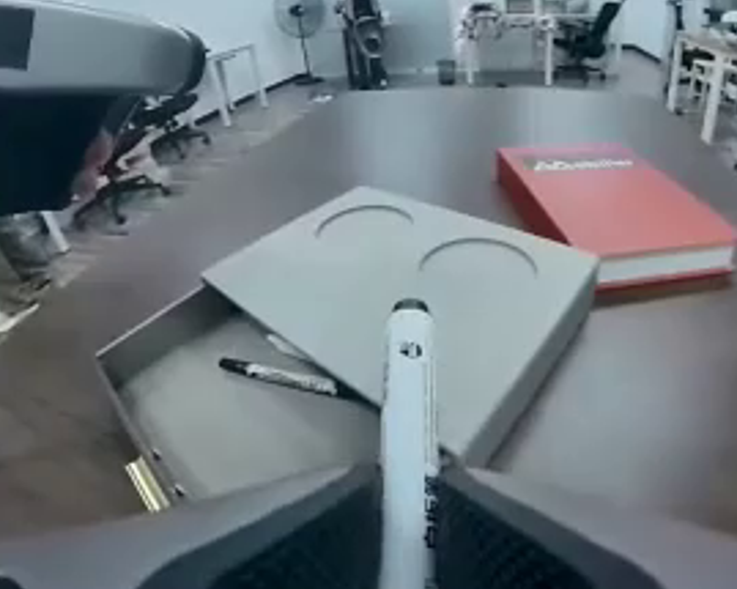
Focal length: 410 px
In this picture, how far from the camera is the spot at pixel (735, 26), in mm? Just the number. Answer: 1910
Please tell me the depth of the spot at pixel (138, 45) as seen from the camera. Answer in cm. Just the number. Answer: 11.3
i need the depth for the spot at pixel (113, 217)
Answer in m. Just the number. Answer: 2.651
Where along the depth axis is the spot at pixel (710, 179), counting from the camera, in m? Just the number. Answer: 0.426
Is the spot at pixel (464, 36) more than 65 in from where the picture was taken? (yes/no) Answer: yes
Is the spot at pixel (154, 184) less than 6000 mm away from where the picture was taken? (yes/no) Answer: yes
